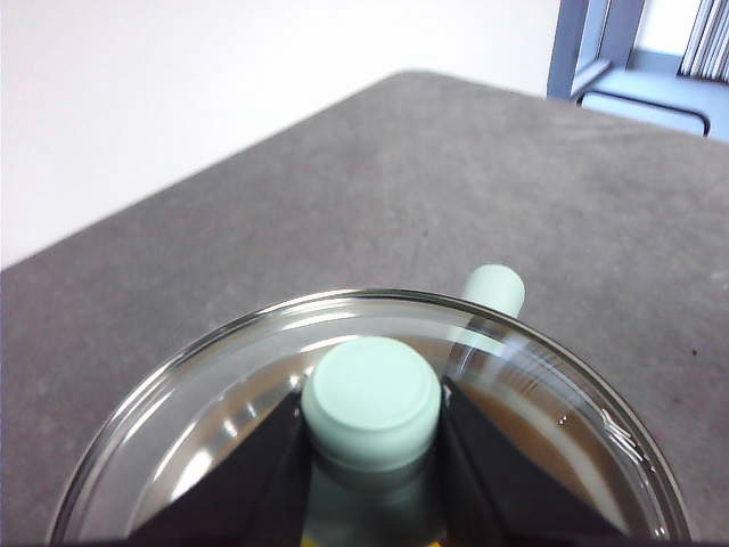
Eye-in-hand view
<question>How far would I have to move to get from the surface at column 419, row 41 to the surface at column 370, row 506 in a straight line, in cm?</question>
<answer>90.5</answer>
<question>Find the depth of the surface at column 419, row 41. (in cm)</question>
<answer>88.8</answer>
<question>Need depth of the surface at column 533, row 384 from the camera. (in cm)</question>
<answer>15.2</answer>
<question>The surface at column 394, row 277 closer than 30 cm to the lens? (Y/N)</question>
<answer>N</answer>
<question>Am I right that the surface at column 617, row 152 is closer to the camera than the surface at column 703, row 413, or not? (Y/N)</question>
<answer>N</answer>
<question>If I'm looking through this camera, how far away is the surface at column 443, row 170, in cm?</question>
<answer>61.4</answer>
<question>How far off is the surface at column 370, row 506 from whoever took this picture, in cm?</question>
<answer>10.4</answer>
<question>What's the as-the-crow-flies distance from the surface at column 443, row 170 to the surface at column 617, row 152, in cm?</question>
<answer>21.5</answer>
